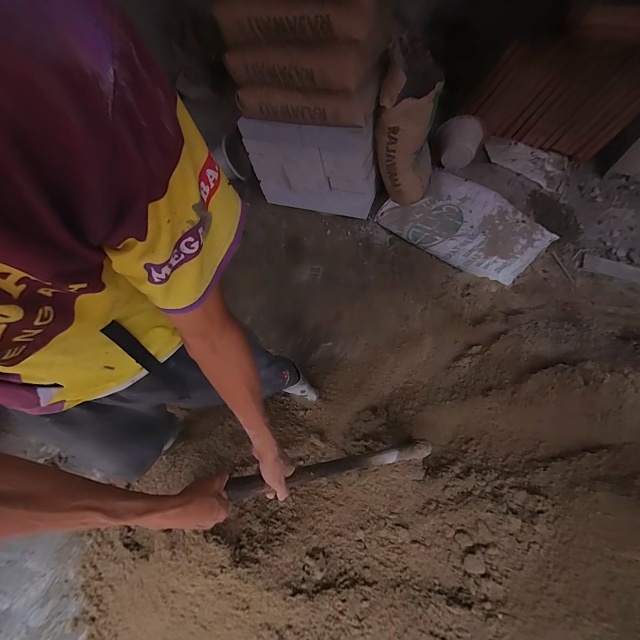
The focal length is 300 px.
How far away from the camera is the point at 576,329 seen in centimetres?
116.1

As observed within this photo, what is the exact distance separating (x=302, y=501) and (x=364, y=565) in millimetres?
291

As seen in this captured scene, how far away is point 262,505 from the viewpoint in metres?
0.95

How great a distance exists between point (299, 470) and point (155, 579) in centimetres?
67.2

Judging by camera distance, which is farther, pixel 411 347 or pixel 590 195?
pixel 590 195

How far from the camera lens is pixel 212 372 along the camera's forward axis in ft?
1.42

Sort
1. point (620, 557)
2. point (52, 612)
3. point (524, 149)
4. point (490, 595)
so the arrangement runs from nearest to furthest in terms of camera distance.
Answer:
point (620, 557) → point (490, 595) → point (52, 612) → point (524, 149)

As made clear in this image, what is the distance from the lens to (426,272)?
1509 millimetres

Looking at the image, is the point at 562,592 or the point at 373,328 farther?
the point at 373,328

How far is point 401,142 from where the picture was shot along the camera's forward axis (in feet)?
4.07

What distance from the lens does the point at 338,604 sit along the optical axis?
91.9 centimetres

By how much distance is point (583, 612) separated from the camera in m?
0.82

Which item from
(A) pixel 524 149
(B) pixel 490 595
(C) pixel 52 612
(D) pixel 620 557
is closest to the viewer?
(D) pixel 620 557

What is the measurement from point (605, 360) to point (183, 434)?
1.57 metres

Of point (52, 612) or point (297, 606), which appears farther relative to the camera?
point (52, 612)

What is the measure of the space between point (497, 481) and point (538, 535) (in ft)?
0.54

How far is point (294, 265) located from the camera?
154.3cm

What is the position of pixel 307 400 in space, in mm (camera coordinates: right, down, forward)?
(-53, 345, 1280)

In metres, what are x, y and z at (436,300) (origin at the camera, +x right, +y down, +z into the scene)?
(0.564, -0.093, 1.447)

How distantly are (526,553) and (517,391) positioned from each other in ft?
1.66

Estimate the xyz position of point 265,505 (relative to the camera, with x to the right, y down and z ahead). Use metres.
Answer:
(-0.173, 0.588, 0.951)

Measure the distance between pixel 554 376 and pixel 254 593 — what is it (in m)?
1.18

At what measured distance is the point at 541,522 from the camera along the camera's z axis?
3.050 feet
